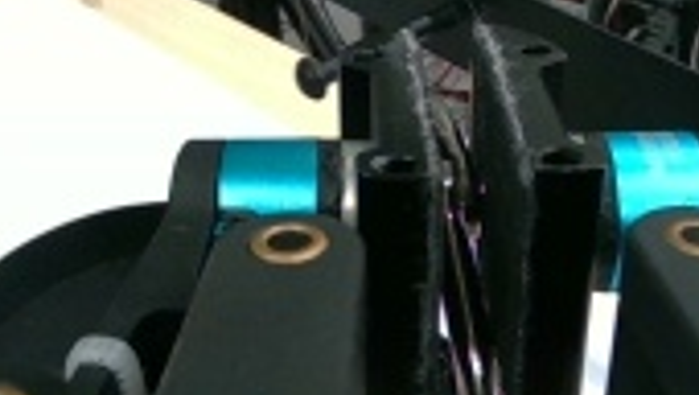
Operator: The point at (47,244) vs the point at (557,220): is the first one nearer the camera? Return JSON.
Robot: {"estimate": false}
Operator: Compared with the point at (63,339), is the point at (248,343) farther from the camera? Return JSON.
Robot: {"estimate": false}
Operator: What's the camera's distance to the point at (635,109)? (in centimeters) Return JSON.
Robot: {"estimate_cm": 16.8}
